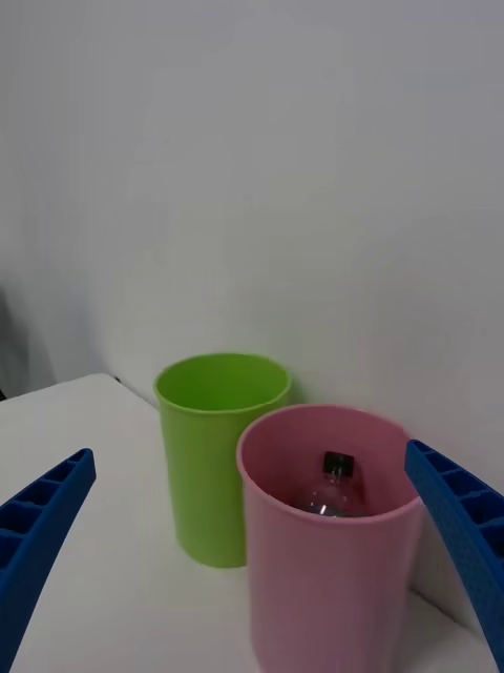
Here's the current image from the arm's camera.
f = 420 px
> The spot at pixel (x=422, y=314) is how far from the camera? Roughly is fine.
About 15 inches.
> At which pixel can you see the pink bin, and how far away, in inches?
(x=326, y=568), 12 inches
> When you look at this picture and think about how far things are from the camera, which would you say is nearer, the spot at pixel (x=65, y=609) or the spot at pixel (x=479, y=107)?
The spot at pixel (x=479, y=107).
